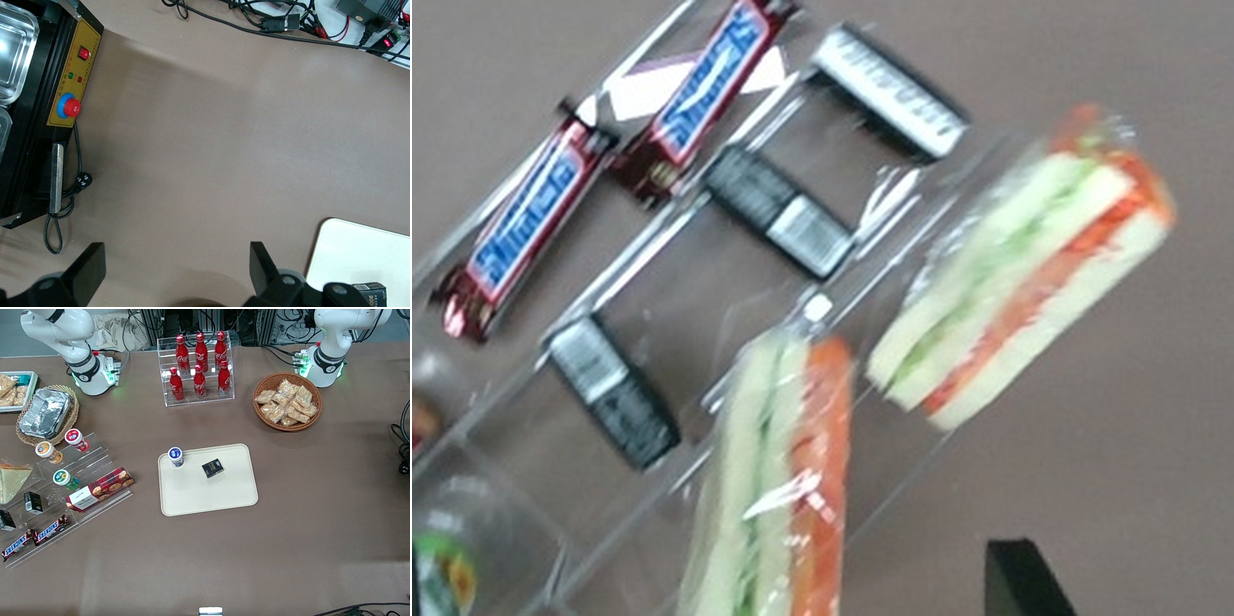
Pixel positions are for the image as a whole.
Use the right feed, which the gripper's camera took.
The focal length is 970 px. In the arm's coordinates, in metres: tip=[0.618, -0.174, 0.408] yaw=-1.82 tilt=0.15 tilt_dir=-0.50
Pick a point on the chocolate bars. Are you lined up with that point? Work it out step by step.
Chocolate bars: pixel (704, 89)
Where the gripper would land: (734, 323)
Error right in the picture ≈ -0.013 m
Error up in the picture ≈ 0.130 m
Picture right, in the arm's axes = (cos(yaw), sin(yaw)) = (cos(-1.82), sin(-1.82)) = (-0.247, -0.969)
Picture up, in the arm's axes = (-sin(yaw), cos(yaw)) = (0.969, -0.247)
Move = error right × picture right + error up × picture up = -0.013 × (-0.247, -0.969) + 0.130 × (0.969, -0.247) = (0.129, -0.020) m
Target = tip + move = (0.618, -0.174) + (0.129, -0.020) = (0.747, -0.194) m
Distance to move = √(0.129² + (-0.020)²) = 0.131 m
Lined up (within 0.02 m)? 0.131 ≥ 0.02, so no
